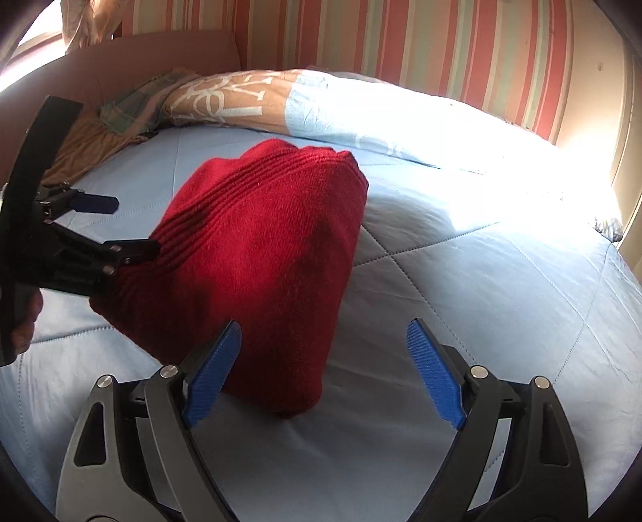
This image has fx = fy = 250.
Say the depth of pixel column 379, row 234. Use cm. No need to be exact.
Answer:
31 cm.
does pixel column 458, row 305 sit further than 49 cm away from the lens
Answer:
No.
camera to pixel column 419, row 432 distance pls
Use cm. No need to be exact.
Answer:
14 cm.
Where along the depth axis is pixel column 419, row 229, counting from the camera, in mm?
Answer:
331 mm.
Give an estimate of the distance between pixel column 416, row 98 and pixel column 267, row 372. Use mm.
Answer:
753 mm.
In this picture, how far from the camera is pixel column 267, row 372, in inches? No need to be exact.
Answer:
5 in.
